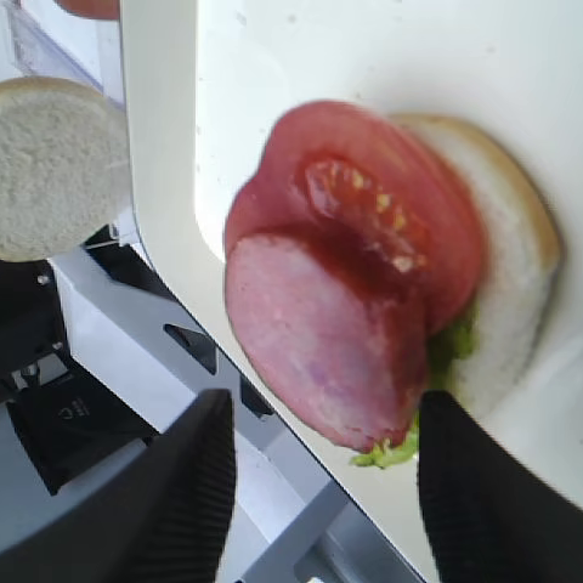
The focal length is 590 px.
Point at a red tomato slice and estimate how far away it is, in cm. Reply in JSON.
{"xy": [339, 167], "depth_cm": 13.1}
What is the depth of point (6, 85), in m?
0.226
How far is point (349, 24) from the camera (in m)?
0.156
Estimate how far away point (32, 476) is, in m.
2.857
